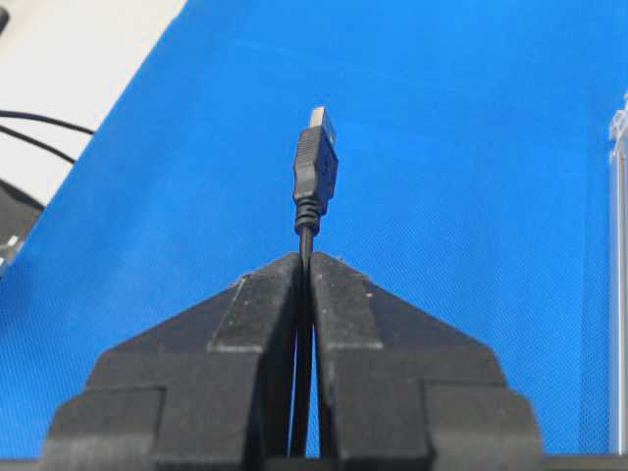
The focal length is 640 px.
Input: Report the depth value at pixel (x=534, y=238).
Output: The camera is 0.27 meters from pixel (x=534, y=238).
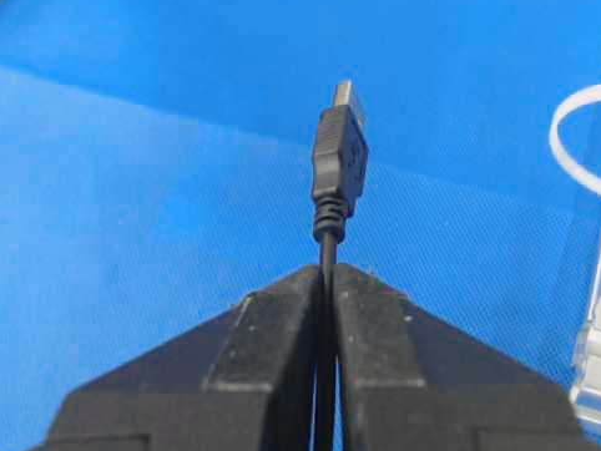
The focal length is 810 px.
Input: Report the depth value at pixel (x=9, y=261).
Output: The camera is 0.27 meters from pixel (x=9, y=261).
